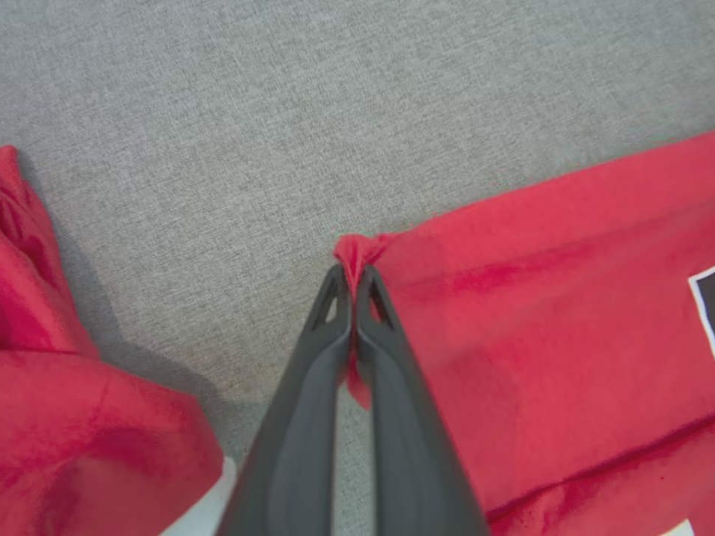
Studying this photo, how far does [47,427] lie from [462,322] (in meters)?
0.145

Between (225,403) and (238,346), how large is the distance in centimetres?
2.3

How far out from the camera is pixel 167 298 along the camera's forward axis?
0.469 feet

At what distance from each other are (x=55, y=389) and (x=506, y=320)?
0.164m

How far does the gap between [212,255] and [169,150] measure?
4.9 centimetres

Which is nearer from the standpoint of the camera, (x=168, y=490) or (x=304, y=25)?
(x=168, y=490)

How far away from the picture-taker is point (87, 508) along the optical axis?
9.1cm

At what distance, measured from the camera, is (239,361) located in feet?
0.473

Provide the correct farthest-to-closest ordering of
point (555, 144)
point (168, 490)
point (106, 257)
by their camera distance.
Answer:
point (555, 144) > point (106, 257) > point (168, 490)

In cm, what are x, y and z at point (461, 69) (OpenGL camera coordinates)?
(4.7, 9.0, -16.2)

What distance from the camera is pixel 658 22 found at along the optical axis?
0.571 feet

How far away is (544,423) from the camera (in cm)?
15.9

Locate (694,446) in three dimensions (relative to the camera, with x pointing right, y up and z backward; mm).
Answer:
(147, -78, -159)

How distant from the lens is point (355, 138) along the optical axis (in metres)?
0.154

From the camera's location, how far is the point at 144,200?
5.71 inches

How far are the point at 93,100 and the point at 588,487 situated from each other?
26.8 cm

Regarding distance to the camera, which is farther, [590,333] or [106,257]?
[590,333]

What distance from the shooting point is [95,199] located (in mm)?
144

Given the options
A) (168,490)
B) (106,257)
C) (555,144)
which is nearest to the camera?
(168,490)

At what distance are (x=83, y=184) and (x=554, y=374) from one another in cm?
21.6

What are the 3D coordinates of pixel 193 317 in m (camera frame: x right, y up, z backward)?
(-0.066, -0.020, -0.143)

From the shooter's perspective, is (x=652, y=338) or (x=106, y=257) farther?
(x=652, y=338)

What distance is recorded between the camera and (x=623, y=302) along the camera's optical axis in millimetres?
164
